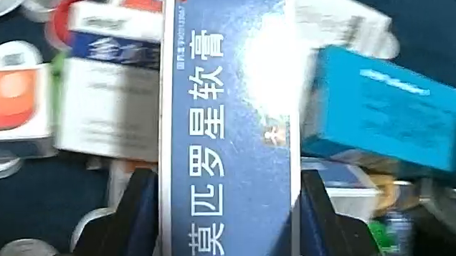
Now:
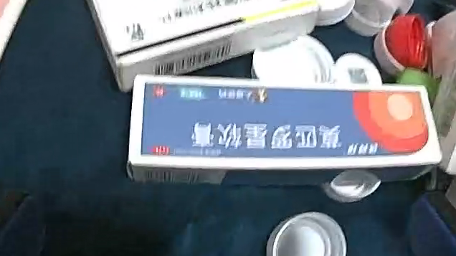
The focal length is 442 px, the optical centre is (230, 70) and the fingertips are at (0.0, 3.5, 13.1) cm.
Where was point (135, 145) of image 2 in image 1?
out of view
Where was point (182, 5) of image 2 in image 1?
out of view
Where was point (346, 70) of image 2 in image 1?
[1, 56]
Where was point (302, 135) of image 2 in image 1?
out of view
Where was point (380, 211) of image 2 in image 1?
[29, 187]
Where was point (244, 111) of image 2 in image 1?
out of view
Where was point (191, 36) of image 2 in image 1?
out of view
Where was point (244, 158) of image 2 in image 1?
out of view
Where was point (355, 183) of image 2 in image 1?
out of view
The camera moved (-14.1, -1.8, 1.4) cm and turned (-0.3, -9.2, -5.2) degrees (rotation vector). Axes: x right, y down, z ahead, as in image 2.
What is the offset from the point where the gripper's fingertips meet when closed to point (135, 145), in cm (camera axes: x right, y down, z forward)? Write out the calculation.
Same point in image 1: out of view, so can't triangulate
Depth ≈ 15.6 cm
Right of the camera ≈ -3.5 cm
Down from the camera ≈ 2.7 cm
Offset = (right, down, depth) - fingertips = (-3.5, 2.7, 15.6) - (0.0, 3.5, 13.1) = (-3.5, -0.8, 2.5) cm
If I closed now, would that point be between the fingertips? no
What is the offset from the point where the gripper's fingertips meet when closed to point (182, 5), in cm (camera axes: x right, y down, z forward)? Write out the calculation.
Same point in image 1: out of view, so can't triangulate
Depth ≈ 19.1 cm
Right of the camera = (x - centre x) * depth / focal length = (182 - 230) * 19.1 / 442 = -2.1 cm
Down from the camera = (y - centre y) * depth / focal length = (5 - 70) * 19.1 / 442 = -2.8 cm
Offset = (right, down, depth) - fingertips = (-2.1, -2.8, 19.1) - (0.0, 3.5, 13.1) = (-2.1, -6.3, 6.0) cm
If I closed now, would that point be between the fingertips? no
